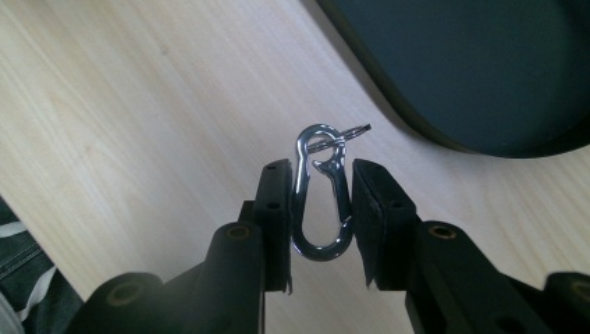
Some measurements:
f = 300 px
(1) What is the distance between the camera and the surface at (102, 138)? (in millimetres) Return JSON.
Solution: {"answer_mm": 198}
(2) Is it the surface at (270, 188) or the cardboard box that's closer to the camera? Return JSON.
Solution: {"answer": null}
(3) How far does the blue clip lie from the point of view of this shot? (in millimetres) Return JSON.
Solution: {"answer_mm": null}
